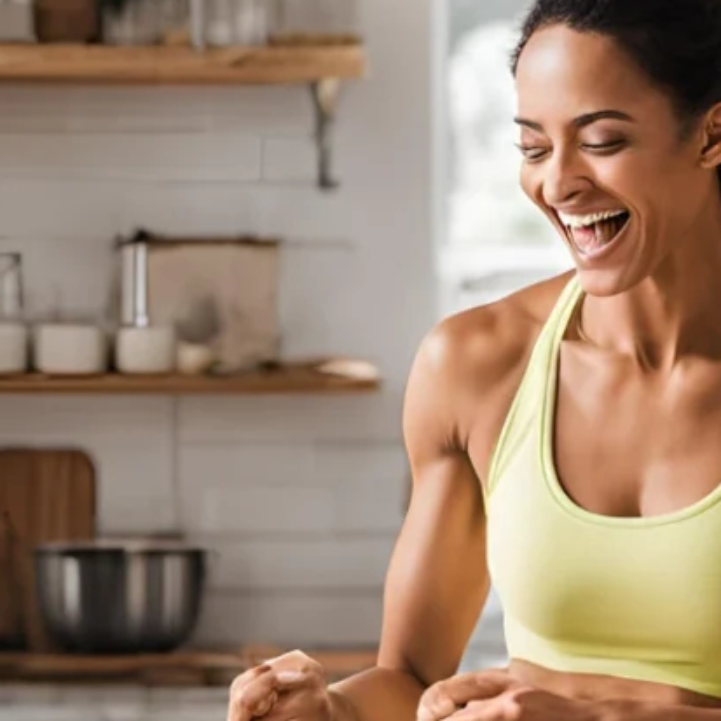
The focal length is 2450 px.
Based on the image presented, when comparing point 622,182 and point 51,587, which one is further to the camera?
point 51,587

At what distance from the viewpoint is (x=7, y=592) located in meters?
4.84

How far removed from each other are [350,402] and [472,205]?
1.57ft

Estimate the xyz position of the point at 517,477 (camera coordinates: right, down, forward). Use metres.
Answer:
(0.14, 0.10, 2.15)

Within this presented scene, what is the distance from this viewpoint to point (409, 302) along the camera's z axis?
192 inches

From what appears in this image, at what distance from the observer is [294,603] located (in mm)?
4865

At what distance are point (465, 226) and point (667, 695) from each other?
2.98 m

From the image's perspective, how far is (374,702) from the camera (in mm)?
2038

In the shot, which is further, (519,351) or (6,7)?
(6,7)

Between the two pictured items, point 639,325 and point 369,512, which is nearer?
point 639,325

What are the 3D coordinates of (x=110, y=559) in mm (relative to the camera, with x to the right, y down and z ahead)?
(-449, 360, 4453)

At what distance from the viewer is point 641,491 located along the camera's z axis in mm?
2122

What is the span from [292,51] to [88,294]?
68 centimetres

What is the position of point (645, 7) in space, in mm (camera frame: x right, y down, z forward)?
(238, -295, 2046)

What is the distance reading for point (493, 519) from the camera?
7.13 ft

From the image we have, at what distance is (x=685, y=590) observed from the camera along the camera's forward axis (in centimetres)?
205

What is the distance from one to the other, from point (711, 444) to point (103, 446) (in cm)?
291

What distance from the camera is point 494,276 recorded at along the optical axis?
4.95 m

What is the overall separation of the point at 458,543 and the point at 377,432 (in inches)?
104

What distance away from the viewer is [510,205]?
4.98 metres

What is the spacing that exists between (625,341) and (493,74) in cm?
284
